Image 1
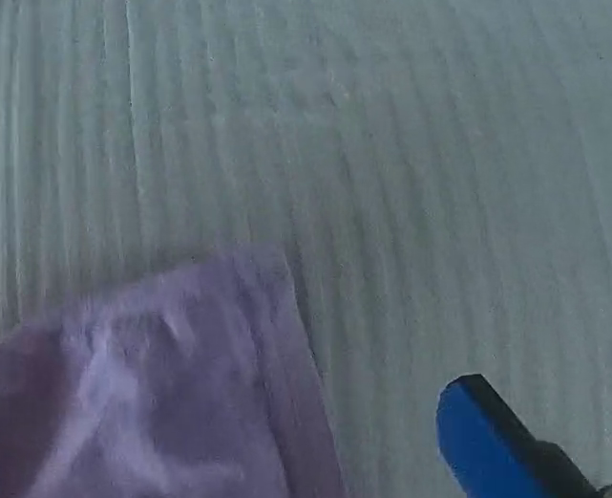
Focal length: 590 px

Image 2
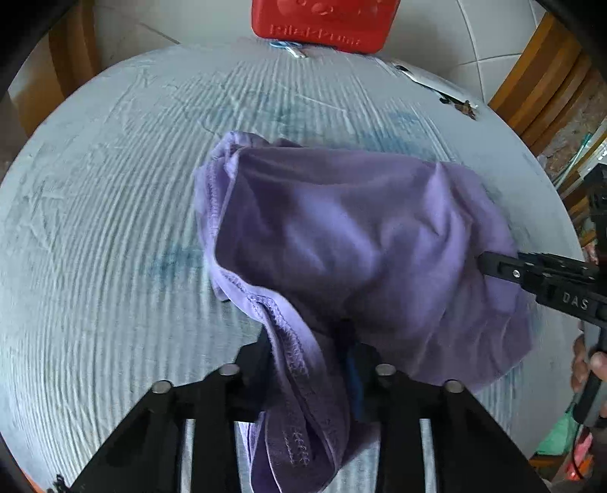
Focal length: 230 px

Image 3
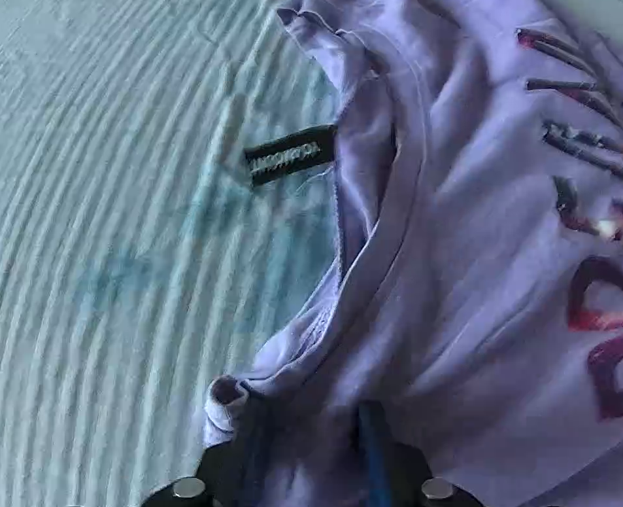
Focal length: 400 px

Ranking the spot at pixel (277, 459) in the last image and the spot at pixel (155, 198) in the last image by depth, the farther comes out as the spot at pixel (155, 198) in the last image.
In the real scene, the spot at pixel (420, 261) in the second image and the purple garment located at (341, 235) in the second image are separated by 5.9 centimeters, point to point.
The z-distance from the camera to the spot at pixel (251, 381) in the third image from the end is 15.1 centimeters.
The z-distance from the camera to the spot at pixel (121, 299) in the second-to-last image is 13.4 centimeters.
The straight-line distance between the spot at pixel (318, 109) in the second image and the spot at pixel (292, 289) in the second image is 24.5 centimeters.
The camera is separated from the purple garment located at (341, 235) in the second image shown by 14.3 centimeters.
